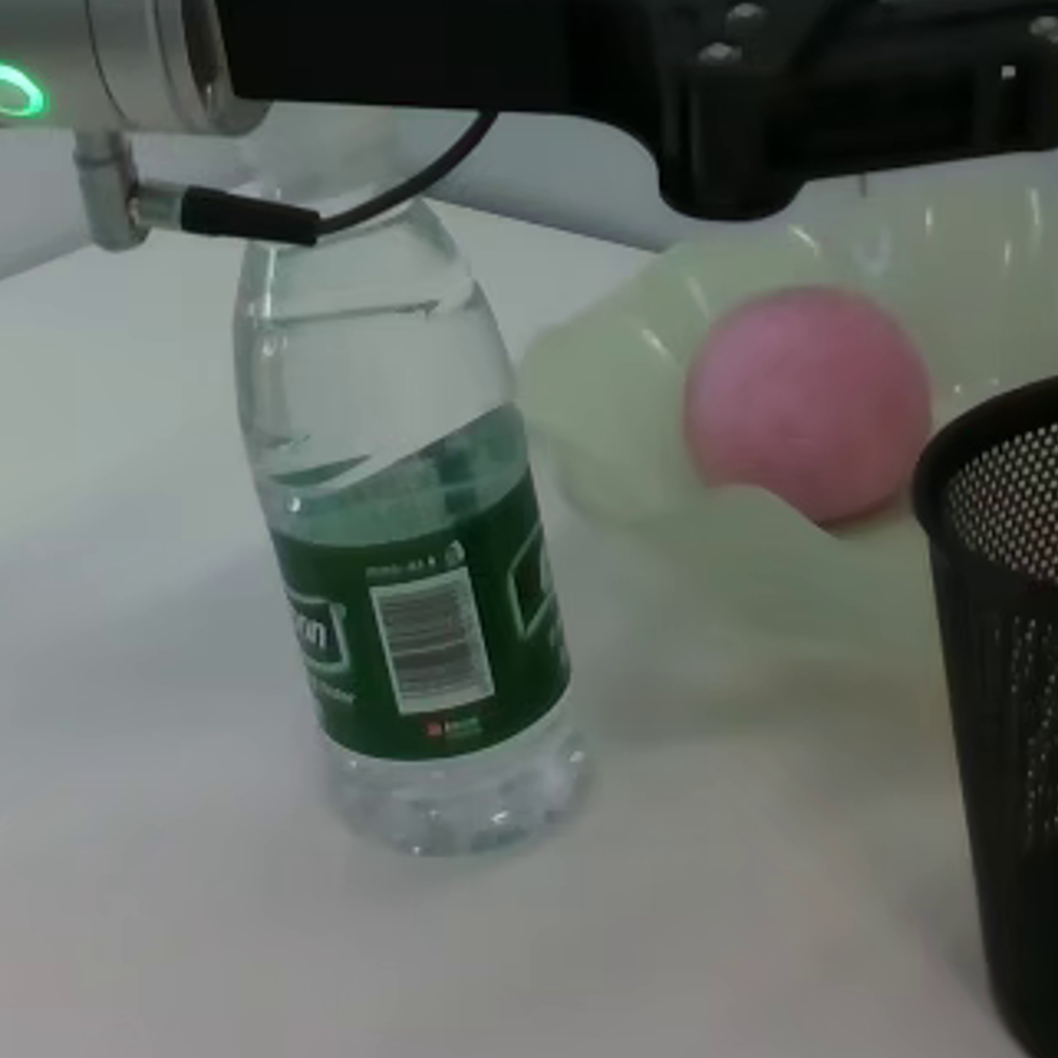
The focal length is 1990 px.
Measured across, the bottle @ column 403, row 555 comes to 6 cm.
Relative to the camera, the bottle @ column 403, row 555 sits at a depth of 42 cm.
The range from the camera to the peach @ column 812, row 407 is 52 cm.
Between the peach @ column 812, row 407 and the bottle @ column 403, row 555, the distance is 15 cm.
